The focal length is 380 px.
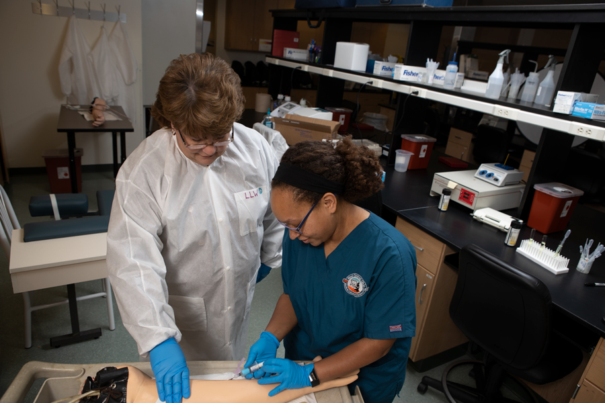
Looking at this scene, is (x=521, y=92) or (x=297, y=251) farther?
(x=521, y=92)

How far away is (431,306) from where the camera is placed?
1.95 metres

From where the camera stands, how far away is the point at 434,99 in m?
2.24

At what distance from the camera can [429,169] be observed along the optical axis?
9.53 feet

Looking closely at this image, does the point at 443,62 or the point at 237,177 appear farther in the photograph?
the point at 443,62

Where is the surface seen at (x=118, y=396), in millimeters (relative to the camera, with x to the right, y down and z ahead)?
(-445, 473, 917)

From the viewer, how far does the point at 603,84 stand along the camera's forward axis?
402 cm

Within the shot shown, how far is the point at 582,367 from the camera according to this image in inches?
70.0

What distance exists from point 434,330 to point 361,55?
200 cm

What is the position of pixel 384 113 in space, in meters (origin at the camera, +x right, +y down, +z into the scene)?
(1.33, -1.43, 6.14)

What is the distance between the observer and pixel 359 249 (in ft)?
3.38

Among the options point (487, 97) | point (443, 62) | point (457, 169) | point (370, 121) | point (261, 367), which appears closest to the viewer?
point (261, 367)

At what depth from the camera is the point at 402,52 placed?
23.9 ft

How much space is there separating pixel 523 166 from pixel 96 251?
4.77m

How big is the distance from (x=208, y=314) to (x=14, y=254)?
1065 mm

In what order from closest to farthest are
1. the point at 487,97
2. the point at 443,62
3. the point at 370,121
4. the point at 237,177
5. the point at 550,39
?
the point at 237,177 → the point at 487,97 → the point at 370,121 → the point at 550,39 → the point at 443,62

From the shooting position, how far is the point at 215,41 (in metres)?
6.31

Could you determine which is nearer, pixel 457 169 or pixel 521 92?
pixel 521 92

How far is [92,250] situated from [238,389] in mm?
1221

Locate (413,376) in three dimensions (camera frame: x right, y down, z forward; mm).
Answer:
(613, 965, 2090)

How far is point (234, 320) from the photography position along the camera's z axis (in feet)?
4.52

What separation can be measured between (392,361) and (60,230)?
67.4 inches

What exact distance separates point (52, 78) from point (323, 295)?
13.8 feet
